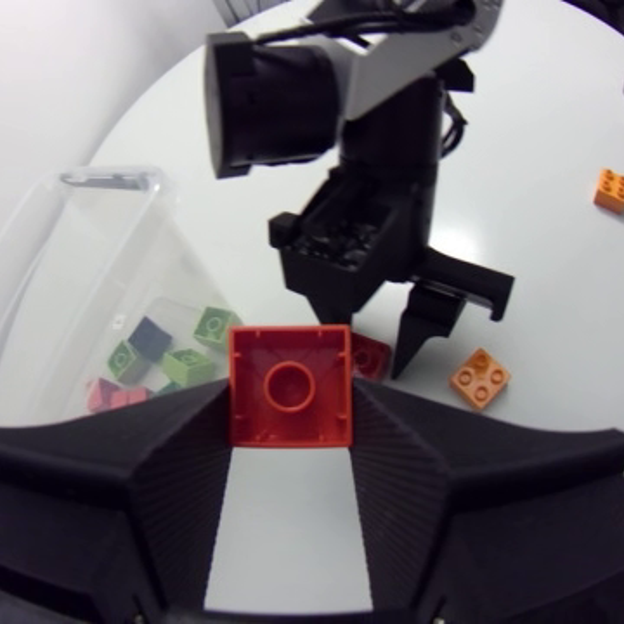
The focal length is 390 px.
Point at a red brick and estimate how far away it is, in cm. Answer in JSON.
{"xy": [290, 385], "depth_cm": 9.9}
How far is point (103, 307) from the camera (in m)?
0.177
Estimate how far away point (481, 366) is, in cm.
23.8
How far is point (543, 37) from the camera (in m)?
0.406
